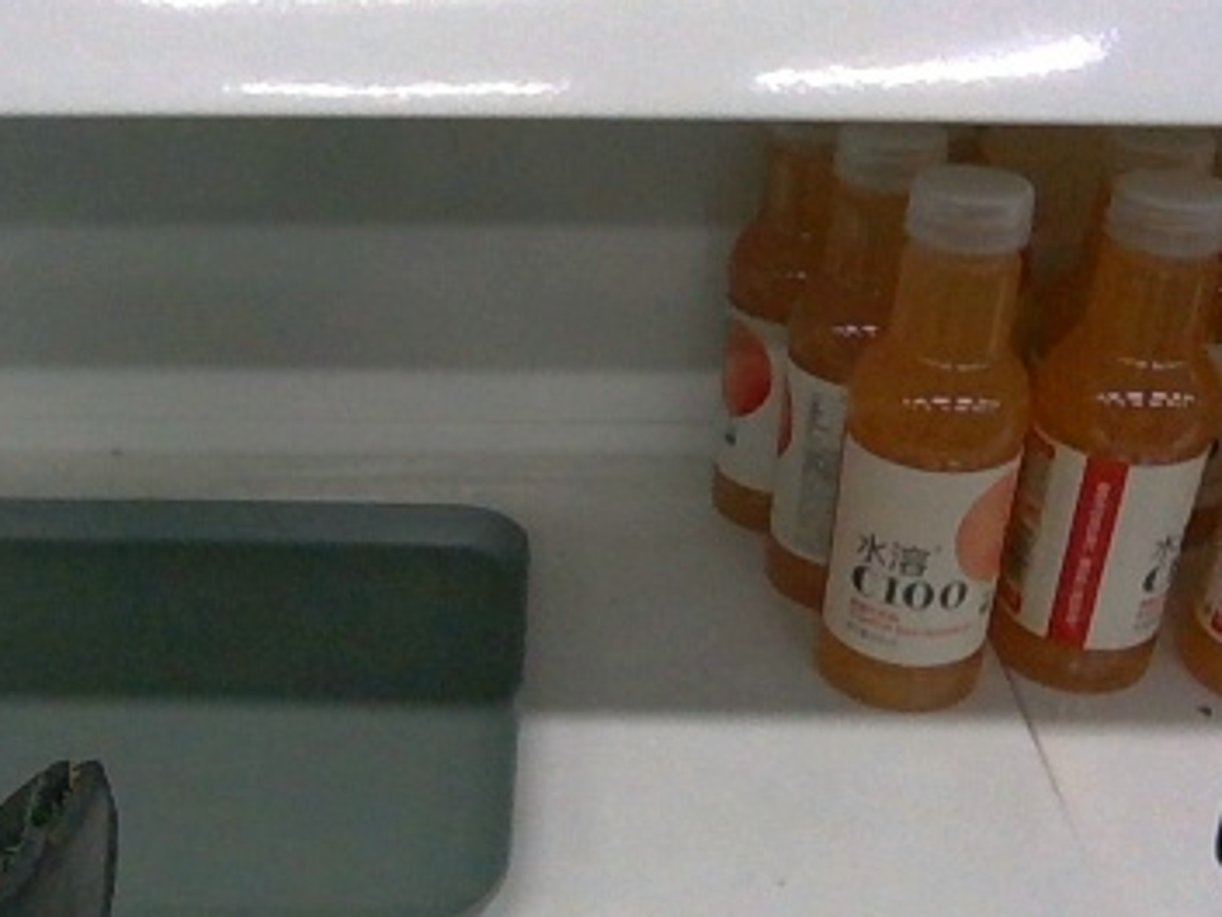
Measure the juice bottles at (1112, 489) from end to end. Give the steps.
True size ≈ 20.2 cm
Edge pixels: (1078, 694), (1168, 156)
Size in pixels = √((1168 − 1078)² + (694 − 156)²) = 545 px
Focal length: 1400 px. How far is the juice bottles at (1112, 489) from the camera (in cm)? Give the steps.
Depth = focal length × true size ÷ size in pixels = 1400 × 20.2 ÷ 545 = 51.9 cm
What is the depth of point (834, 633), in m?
0.536
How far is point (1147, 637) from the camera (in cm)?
53.4
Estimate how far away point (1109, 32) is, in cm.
27.3
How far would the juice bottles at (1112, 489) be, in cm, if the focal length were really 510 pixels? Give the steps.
Depth = focal length × true size ÷ size in pixels = 510 × 20.2 ÷ 545 = 18.9 cm
